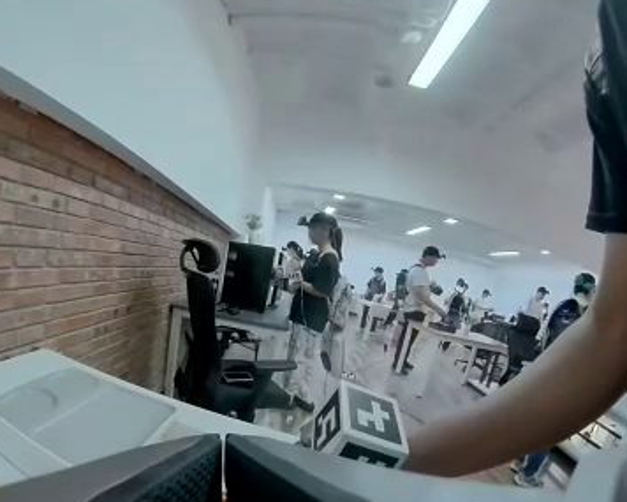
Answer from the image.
Find the depth of the spot at (377, 177). Measure in m.
3.43
The spot at (258, 229) — depth? Measure in m.
2.20
Depth estimate for the spot at (388, 148), please. Measure in m.
3.44
